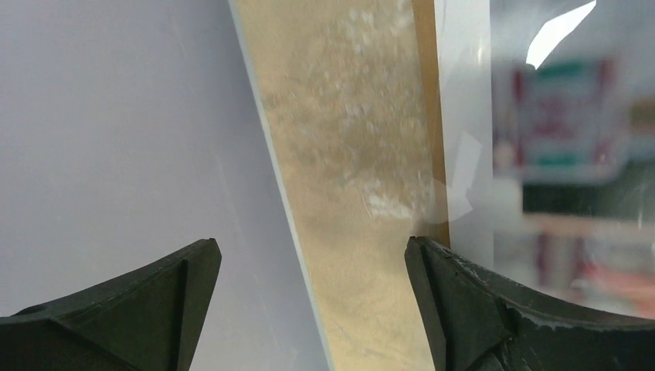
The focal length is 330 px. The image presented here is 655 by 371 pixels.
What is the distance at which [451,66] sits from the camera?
0.113 meters

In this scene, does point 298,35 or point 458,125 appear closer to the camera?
point 458,125

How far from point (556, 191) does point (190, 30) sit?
190 mm

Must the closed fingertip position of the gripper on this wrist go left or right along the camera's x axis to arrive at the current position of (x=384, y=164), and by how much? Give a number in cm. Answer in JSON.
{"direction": "right", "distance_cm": 3.0}

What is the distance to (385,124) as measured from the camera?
0.137 meters

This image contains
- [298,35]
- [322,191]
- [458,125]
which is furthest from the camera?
[322,191]

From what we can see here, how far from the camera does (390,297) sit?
173mm

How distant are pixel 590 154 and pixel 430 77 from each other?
56 mm

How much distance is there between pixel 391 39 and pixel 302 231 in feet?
0.367

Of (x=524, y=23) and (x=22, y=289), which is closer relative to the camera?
(x=524, y=23)

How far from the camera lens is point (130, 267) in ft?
0.555

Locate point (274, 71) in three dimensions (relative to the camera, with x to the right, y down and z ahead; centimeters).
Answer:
(-2.7, -5.6, 15.7)

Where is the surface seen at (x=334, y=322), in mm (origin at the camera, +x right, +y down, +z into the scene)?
(1, 83, 206)

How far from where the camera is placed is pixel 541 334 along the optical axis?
0.201 feet

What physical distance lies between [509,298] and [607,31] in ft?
0.252

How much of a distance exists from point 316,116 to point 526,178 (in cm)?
9.0

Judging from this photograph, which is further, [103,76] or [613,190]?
[103,76]

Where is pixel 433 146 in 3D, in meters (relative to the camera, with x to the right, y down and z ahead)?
(0.039, -0.016, 0.128)

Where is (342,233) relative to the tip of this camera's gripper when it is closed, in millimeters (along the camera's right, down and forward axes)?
(13, -1, 25)

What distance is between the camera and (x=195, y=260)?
0.122 m

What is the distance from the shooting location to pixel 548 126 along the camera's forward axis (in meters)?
0.105

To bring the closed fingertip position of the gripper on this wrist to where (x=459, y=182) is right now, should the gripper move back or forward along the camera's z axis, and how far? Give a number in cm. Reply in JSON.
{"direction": "back", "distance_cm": 2.0}

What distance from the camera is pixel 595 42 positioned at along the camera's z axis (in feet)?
0.299

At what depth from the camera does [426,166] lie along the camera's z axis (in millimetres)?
133

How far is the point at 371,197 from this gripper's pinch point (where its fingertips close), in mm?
34

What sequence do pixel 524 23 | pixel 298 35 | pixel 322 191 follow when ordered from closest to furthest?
1. pixel 524 23
2. pixel 298 35
3. pixel 322 191

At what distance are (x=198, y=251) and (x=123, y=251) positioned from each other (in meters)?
0.069
